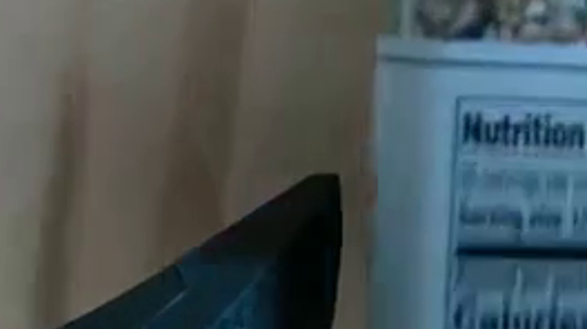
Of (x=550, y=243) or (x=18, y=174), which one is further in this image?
(x=18, y=174)

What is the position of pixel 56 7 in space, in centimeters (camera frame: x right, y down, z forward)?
(-3.6, -2.4, 11.8)

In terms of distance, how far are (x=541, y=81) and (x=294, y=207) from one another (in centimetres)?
3.8

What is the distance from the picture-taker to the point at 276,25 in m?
0.114

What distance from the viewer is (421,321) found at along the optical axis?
0.075 meters

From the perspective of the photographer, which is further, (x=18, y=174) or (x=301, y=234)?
(x=18, y=174)

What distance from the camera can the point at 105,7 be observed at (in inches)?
4.60

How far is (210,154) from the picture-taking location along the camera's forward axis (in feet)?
0.390

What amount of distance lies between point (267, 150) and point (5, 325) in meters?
0.050

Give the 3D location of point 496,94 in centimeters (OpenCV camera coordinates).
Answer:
(2.0, -0.7, 6.9)

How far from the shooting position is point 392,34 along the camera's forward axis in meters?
0.077

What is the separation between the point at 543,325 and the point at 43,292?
0.084 meters

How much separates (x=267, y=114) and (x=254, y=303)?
0.047 m

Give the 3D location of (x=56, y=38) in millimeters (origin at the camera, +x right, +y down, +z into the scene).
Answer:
(-36, -20, 119)

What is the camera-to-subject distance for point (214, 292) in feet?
0.240

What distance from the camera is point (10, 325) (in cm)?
12.9

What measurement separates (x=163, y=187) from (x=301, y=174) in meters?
0.022

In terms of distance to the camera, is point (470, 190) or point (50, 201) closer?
point (470, 190)

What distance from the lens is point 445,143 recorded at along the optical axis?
7.1cm

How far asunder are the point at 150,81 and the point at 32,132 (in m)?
0.020

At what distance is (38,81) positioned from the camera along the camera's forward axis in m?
0.120
